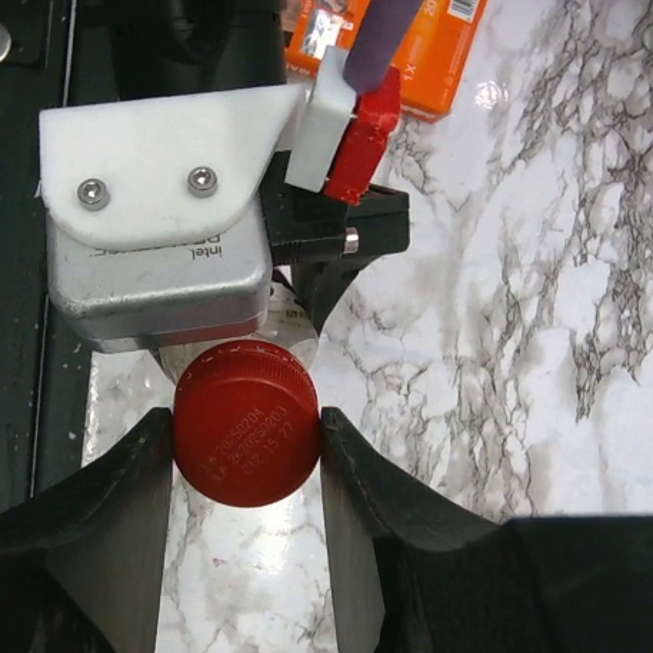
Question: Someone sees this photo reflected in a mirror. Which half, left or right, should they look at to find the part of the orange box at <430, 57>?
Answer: left

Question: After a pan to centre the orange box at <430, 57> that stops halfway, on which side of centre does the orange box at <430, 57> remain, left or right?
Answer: right

